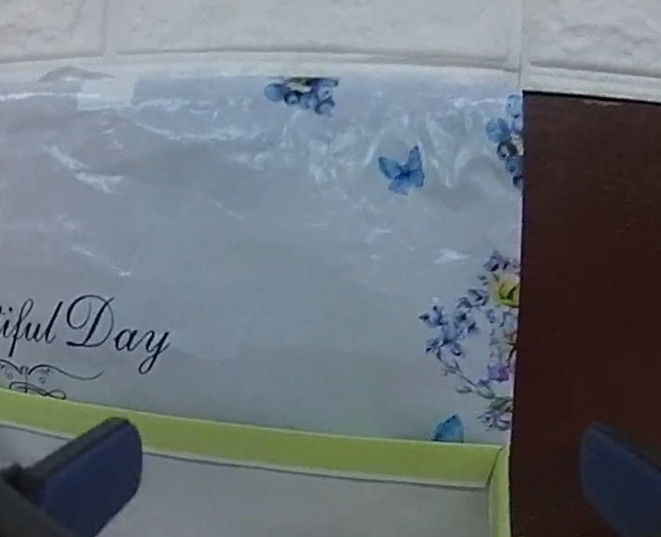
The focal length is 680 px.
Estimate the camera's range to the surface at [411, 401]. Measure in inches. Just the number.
11.8
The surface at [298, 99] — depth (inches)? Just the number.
11.4
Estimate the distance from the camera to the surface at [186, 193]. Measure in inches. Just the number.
11.9
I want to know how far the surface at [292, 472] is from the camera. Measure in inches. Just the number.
11.9
